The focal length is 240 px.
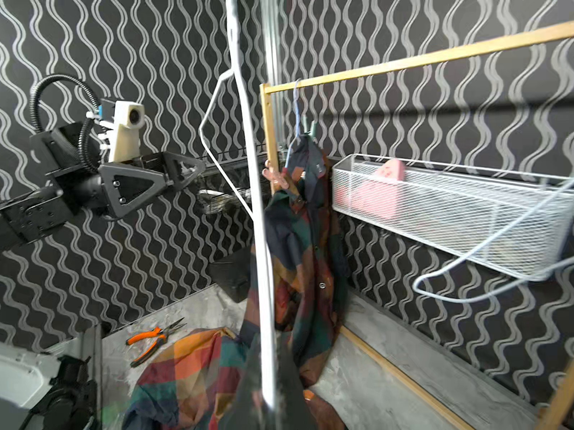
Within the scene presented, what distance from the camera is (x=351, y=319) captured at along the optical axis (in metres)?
0.714

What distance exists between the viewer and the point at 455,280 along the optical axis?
1.979ft

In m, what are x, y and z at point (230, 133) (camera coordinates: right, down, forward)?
(-0.199, -0.266, 0.829)

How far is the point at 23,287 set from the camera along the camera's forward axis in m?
0.597

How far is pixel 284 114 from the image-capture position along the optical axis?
89.9 centimetres

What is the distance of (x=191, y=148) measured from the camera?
0.758m

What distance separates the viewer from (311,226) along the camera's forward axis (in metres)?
0.540

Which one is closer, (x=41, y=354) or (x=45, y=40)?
(x=41, y=354)

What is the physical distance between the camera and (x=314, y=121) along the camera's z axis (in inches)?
31.21

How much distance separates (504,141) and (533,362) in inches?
16.34

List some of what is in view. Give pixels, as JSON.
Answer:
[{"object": "pale green clothespin", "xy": [313, 128]}, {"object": "bare white hanger", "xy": [262, 279]}]

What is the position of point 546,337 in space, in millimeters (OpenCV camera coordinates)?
(494, 218, 494)

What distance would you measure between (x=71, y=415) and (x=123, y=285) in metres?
0.366

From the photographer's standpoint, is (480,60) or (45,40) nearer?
(480,60)

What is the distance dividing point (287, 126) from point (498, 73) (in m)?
0.593

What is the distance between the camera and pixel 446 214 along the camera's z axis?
0.463m

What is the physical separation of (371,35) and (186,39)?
504 millimetres

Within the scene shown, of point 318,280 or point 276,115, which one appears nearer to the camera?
point 318,280
